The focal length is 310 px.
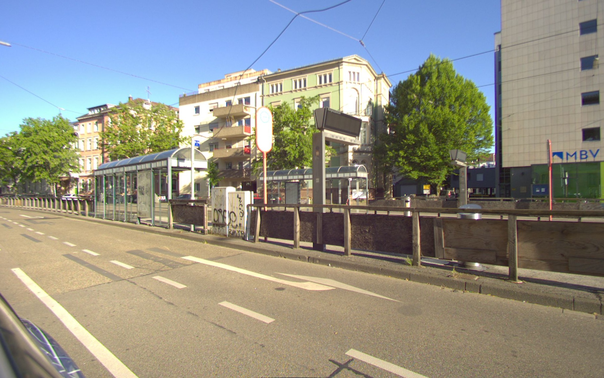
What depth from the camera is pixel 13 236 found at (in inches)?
450

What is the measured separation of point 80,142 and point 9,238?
6033 centimetres

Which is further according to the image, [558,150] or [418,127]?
[558,150]

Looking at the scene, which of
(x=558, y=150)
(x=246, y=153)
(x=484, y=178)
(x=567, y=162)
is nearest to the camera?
(x=567, y=162)

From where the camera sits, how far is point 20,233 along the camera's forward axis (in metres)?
12.2

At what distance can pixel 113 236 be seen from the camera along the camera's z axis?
10.9 m

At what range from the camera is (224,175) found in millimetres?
41509

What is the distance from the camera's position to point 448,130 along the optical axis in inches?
1131

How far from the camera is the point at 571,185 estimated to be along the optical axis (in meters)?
26.8

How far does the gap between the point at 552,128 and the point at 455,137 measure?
1075 cm

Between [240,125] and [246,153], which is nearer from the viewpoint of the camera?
[246,153]

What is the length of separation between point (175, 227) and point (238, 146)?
103 feet

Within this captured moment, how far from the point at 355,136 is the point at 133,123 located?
132ft

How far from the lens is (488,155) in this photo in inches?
1271

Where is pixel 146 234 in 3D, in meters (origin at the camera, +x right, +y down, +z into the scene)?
(-5.28, 1.60, 10.99)

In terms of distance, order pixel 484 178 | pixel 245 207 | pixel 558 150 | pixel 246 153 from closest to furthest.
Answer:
pixel 245 207
pixel 558 150
pixel 246 153
pixel 484 178

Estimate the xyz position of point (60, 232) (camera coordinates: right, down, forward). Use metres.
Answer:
(-9.12, 1.68, 12.11)

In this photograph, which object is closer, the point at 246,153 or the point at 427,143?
the point at 427,143

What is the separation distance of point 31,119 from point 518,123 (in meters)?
70.7

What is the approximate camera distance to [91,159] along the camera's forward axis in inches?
2319

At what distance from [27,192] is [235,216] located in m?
85.0

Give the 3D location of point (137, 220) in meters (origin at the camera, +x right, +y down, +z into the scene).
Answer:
(-8.06, 1.61, 15.81)

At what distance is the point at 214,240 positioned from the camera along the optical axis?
8849 millimetres
